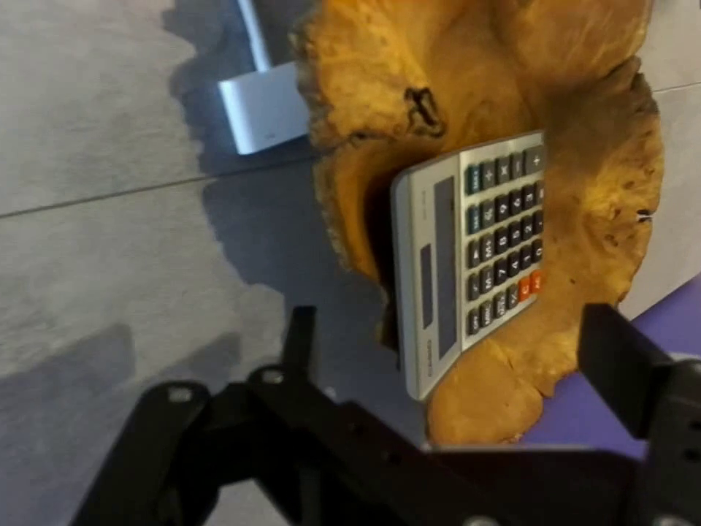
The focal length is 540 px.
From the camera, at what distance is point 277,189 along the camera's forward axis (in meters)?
0.22

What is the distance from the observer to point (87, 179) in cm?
17.5

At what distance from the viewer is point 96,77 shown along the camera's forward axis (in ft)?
0.55

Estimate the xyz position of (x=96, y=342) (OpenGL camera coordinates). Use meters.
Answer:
(-0.092, -0.029, -0.194)

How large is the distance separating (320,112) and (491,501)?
0.11 metres

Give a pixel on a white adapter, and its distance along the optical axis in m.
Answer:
(264, 109), 0.201 m

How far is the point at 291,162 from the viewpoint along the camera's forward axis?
22.5cm

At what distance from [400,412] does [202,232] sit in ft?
0.60

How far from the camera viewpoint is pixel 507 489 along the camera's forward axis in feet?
0.28

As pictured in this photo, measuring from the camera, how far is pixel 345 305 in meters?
0.27

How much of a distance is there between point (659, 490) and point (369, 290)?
8.23 inches

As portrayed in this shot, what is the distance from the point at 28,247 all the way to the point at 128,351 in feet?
0.18

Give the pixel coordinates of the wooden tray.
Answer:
(594, 196)

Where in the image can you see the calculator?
(426, 293)

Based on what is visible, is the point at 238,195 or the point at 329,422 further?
the point at 238,195

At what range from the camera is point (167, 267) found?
203 mm

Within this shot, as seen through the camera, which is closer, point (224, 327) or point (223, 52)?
point (223, 52)

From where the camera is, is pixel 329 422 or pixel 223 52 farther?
pixel 223 52

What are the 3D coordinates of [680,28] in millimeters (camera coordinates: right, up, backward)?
(258, 183, -421)

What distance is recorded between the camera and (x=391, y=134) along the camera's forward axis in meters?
0.15
